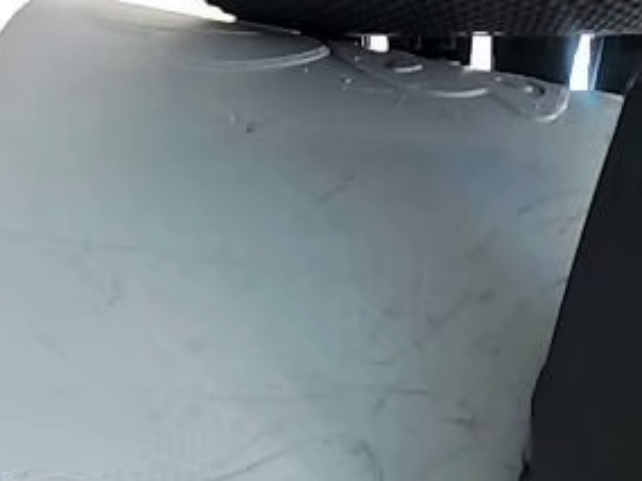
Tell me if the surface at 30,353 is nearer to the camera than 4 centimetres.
No
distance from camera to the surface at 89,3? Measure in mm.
99 millimetres
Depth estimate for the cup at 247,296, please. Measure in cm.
9.1 centimetres
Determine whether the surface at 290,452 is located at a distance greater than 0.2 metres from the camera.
No
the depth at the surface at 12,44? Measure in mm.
99 millimetres
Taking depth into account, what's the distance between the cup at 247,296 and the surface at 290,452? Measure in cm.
2.1 centimetres
